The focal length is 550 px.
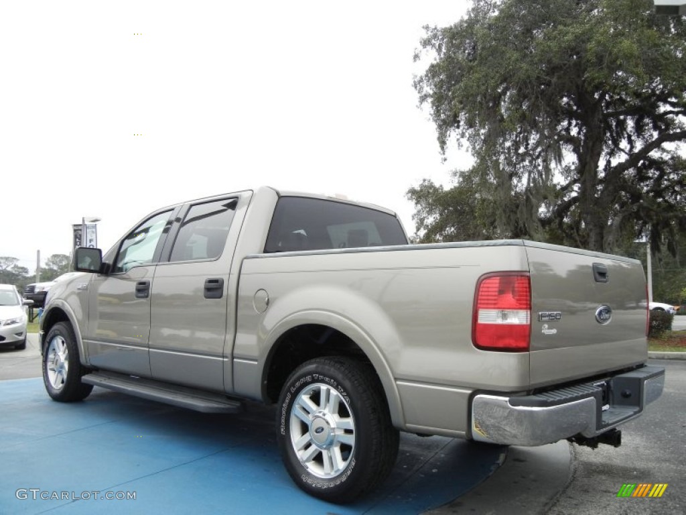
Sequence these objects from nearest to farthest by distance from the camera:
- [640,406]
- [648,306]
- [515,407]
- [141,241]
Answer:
[515,407], [640,406], [648,306], [141,241]

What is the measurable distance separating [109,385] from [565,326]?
3722mm

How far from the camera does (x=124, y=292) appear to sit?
4797 millimetres

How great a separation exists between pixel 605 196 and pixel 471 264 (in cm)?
1656

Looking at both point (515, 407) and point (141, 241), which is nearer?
point (515, 407)

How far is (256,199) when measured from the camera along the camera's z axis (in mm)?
4090

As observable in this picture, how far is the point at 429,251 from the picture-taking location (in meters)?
2.84

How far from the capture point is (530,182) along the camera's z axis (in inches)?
682

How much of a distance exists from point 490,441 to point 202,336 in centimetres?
221

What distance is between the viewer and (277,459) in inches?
158

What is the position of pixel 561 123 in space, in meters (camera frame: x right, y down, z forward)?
(6.90, -4.25, 17.44)

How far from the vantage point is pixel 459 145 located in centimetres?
1744

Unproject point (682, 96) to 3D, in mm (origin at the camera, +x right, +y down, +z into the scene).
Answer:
(8511, -4025, 13820)

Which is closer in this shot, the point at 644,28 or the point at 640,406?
the point at 640,406

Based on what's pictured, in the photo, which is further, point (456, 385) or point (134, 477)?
point (134, 477)

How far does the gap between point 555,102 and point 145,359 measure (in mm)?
14501

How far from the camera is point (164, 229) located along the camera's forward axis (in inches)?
188

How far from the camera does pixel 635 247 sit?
29.8 meters

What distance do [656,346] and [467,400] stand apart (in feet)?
41.6

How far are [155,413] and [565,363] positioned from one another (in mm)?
3992

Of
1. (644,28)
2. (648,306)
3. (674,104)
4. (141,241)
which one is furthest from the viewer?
(674,104)

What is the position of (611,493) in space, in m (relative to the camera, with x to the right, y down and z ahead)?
(1.67, 1.47, 3.43)

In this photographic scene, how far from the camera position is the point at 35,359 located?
420 inches
